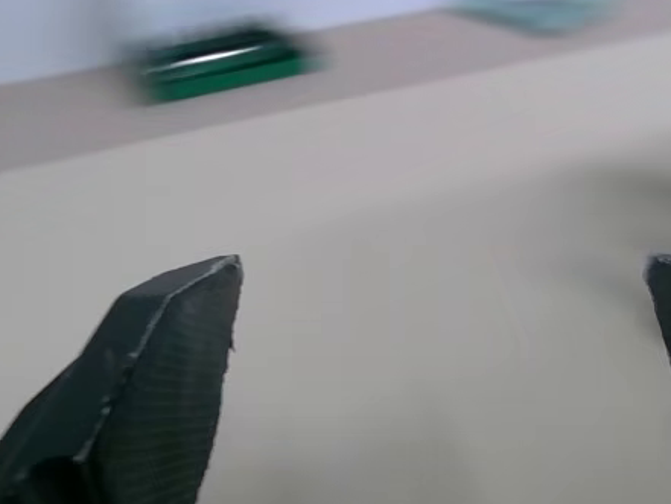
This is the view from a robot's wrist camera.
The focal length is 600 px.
In terms of depth, which comes first from the camera: pixel 159,484 or pixel 203,60?
Answer:
pixel 159,484
Camera-to-pixel 180,332 range in inches? Digits only.
Answer:
3.1
Using depth, how far is pixel 159,484 from pixel 96,354 in inches? Digits only.
Answer:
0.7
